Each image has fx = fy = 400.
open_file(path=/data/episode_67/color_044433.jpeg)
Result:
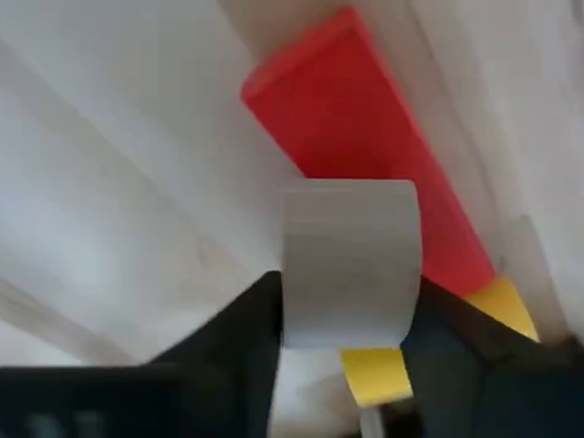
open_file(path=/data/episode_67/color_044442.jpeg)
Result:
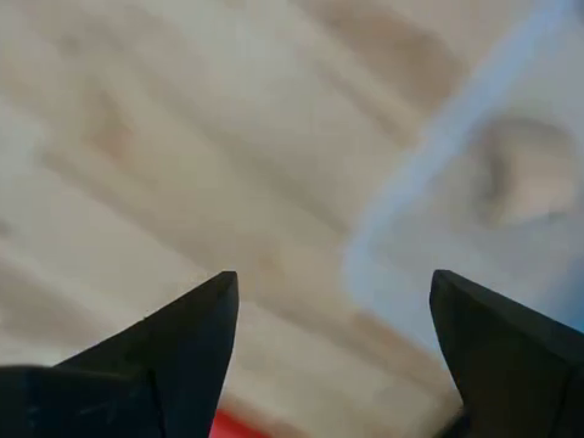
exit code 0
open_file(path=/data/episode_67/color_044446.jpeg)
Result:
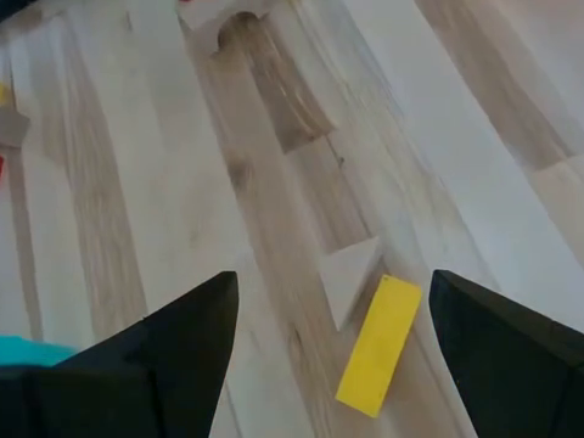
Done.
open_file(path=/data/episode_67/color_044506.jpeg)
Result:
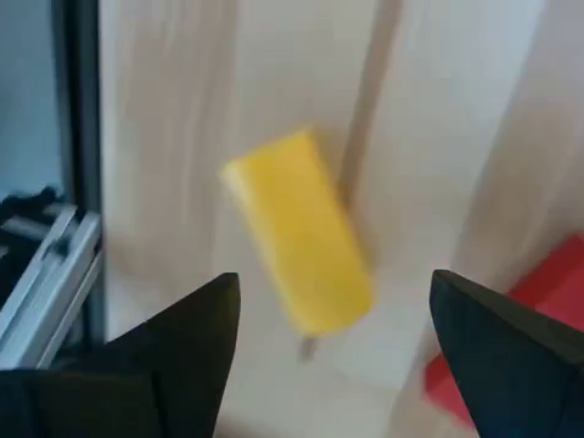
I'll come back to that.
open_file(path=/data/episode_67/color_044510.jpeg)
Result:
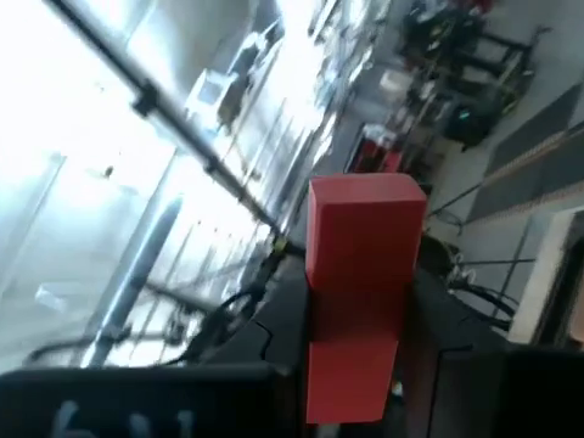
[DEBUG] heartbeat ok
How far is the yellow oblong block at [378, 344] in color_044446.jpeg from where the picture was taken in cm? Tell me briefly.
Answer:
Roughly 21.7 cm from the viewpoint.
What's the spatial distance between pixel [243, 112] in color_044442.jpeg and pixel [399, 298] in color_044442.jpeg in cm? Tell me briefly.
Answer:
roughly 14.9 cm
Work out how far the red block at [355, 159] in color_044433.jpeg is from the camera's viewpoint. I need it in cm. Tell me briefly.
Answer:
Depth: 10.1 cm.
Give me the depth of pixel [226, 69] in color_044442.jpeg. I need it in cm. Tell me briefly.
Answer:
Maybe 21.8 cm.
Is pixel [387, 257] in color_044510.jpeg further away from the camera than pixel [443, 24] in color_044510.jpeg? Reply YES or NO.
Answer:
NO.
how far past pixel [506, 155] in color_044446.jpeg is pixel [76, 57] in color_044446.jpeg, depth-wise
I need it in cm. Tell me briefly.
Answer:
13.7 cm.
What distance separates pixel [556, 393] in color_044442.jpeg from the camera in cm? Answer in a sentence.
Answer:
The camera is 6.0 cm from pixel [556, 393] in color_044442.jpeg.
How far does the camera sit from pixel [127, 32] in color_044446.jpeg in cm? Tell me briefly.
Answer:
About 36.8 cm from the camera.
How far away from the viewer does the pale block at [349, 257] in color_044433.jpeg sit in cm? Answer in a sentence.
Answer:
I'd say 8.6 cm.
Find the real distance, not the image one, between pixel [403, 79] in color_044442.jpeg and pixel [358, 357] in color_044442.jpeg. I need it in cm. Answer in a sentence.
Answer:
I get 17.6 cm.
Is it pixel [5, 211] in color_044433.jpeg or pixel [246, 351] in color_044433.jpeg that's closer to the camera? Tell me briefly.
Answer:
Pixel [246, 351] in color_044433.jpeg, it seems.
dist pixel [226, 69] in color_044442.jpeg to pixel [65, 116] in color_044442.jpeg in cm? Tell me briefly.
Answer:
Somewhere around 9.8 cm.
